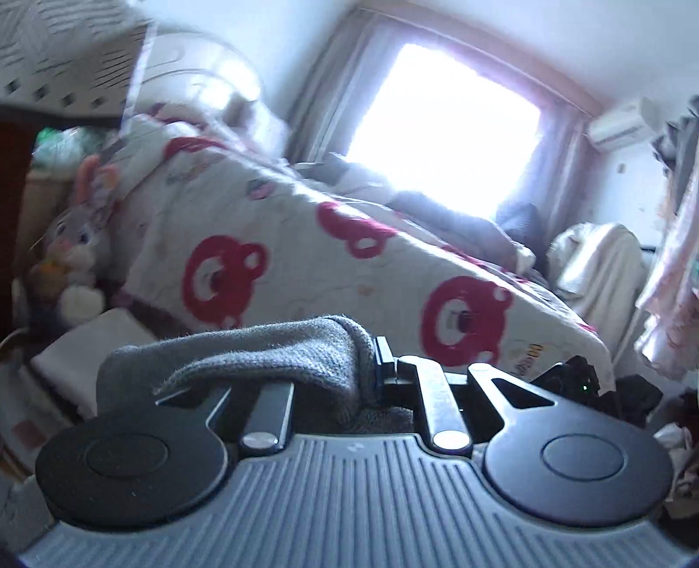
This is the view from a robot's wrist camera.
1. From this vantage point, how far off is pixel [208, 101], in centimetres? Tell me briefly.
From where the picture was taken, pixel [208, 101] is about 132 centimetres away.
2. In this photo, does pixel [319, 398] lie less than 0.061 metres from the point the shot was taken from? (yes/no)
no
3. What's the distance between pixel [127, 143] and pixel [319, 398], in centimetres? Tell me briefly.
The actual distance between pixel [127, 143] and pixel [319, 398] is close to 103 centimetres.
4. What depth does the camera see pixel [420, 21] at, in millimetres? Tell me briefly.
Pixel [420, 21] appears at a camera distance of 1958 millimetres.
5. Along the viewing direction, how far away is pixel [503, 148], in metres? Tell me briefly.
In this image, the depth of pixel [503, 148] is roughly 2.14 metres.
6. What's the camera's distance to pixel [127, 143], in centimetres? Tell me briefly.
The camera is separated from pixel [127, 143] by 73 centimetres.
